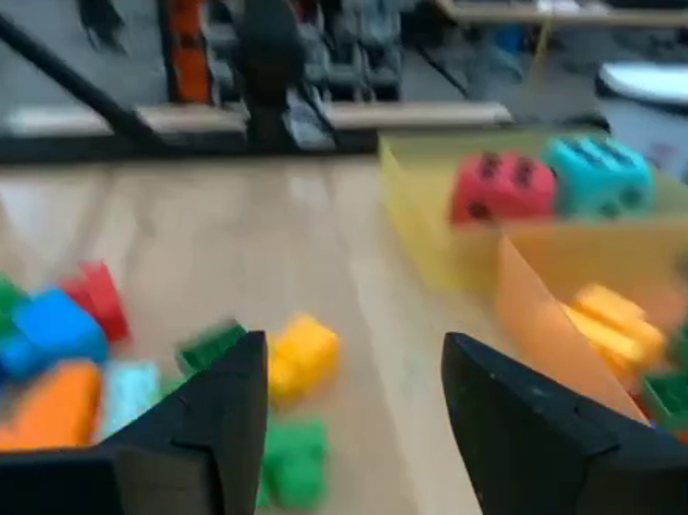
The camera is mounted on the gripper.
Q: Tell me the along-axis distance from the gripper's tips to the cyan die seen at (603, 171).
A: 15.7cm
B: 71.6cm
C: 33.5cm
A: C
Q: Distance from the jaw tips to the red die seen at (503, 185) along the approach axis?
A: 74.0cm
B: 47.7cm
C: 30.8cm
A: C
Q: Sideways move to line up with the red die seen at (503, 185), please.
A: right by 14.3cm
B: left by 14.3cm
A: A
